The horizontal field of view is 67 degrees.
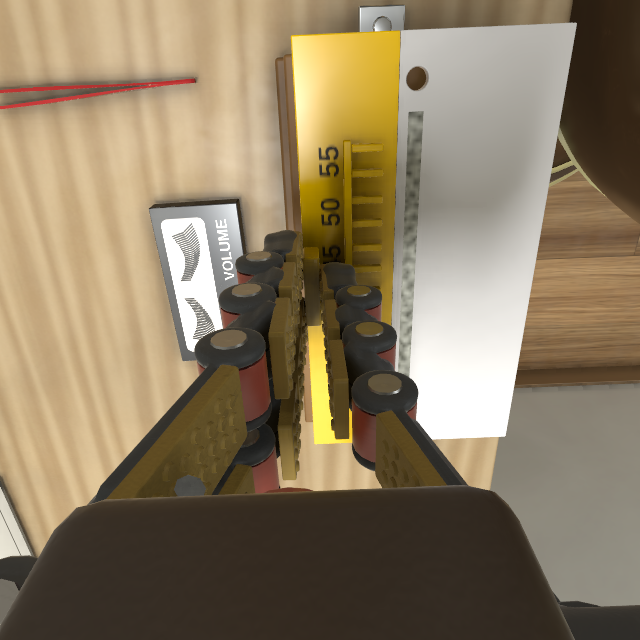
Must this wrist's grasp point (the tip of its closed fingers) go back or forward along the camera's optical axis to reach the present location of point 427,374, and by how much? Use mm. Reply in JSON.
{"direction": "forward", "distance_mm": 43}

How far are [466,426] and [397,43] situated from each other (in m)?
0.162

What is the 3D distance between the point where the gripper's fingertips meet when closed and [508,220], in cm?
8.1

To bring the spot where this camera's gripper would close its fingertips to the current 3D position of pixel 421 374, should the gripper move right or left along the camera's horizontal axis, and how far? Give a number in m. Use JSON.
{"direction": "right", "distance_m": 0.047}

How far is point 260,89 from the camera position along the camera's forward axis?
264 mm

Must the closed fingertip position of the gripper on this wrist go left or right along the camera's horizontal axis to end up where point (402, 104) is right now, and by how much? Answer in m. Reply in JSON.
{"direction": "right", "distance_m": 0.031}

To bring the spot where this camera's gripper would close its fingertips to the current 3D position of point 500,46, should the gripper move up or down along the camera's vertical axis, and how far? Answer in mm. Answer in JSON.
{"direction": "up", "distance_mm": 83}

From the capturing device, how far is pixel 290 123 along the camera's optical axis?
232 millimetres

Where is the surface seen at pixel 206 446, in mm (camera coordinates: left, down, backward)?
(20, 22, -85)

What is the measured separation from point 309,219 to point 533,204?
3.28 inches

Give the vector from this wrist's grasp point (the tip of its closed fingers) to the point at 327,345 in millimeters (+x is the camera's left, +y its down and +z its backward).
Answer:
(-5, 12, 30)

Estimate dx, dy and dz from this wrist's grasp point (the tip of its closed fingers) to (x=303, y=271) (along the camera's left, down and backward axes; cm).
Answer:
(0.3, -1.3, -0.7)

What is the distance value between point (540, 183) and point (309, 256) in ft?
0.289

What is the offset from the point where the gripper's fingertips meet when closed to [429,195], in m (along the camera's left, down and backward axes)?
(-0.043, -0.041, -0.008)

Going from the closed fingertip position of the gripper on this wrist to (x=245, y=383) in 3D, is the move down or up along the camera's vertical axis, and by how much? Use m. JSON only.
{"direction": "down", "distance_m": 0.018}

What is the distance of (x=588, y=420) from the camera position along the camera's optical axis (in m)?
1.101

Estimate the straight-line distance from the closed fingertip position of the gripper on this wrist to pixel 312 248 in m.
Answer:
0.026

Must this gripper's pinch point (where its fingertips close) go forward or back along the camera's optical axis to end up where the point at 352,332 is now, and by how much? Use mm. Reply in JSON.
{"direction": "back", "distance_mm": 39}

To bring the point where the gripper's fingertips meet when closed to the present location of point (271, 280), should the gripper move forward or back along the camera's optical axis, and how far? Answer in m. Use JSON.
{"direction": "back", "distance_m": 0.037}

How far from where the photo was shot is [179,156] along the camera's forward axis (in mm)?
279
